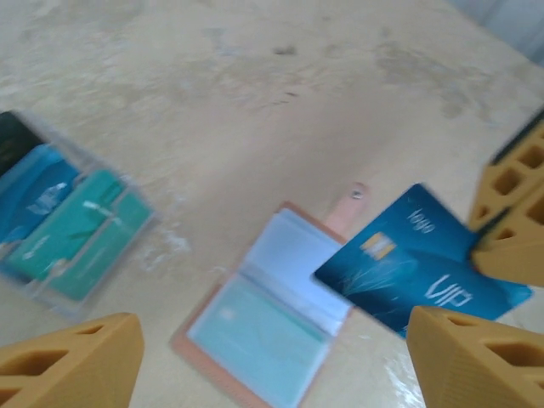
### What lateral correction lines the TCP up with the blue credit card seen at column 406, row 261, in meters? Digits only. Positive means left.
-0.052

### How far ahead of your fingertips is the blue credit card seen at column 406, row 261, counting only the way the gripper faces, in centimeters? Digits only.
3.5

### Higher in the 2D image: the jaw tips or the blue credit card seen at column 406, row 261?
the blue credit card seen at column 406, row 261

